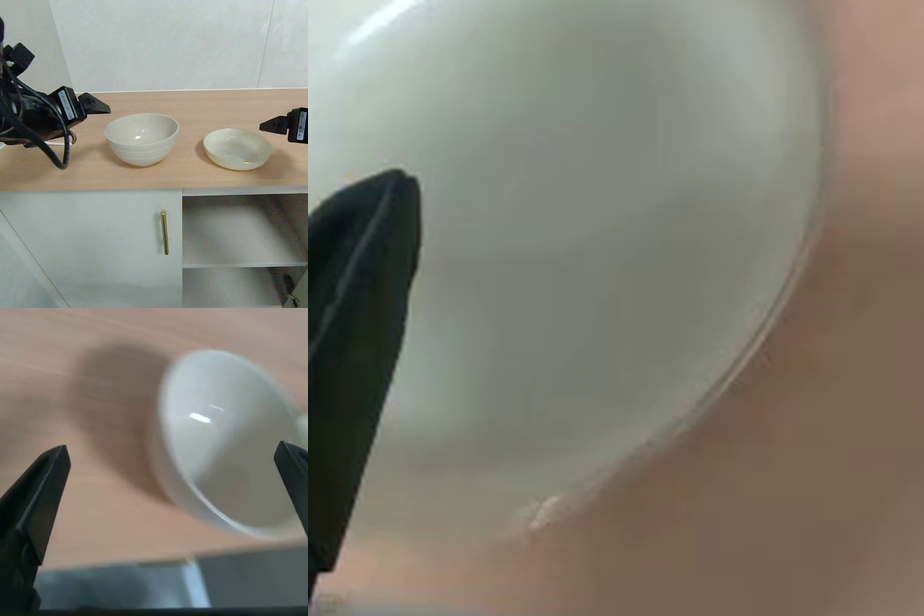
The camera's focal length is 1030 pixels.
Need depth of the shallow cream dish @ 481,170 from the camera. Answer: 22.3 cm
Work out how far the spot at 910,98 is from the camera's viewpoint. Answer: 19.9 cm
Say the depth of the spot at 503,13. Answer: 23.6 cm
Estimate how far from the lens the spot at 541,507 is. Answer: 18.6 cm
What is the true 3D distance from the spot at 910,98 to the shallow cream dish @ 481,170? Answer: 9.2 cm
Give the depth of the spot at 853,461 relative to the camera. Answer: 17.9 cm
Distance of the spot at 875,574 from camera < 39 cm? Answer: Yes
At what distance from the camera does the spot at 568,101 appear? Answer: 22.3 cm
